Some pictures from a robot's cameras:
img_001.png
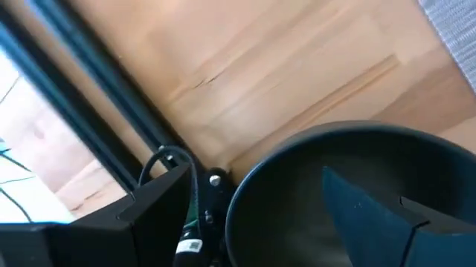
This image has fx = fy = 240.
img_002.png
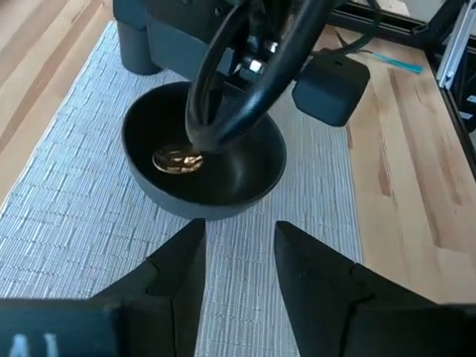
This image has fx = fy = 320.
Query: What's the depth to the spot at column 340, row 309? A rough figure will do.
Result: about 64 millimetres
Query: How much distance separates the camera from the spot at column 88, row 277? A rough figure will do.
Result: about 277 millimetres
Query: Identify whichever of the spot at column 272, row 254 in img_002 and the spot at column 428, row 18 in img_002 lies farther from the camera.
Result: the spot at column 428, row 18 in img_002
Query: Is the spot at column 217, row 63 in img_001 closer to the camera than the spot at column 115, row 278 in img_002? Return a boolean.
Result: true
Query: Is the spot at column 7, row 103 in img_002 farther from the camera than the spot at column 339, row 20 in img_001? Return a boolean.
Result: true
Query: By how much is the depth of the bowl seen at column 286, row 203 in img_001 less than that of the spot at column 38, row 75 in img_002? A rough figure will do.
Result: 195 millimetres
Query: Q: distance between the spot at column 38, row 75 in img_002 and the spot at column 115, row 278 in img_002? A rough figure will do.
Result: about 283 millimetres
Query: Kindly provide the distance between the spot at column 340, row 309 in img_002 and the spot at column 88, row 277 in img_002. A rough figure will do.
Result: about 270 millimetres
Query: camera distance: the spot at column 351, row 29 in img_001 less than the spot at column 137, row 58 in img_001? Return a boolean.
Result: true
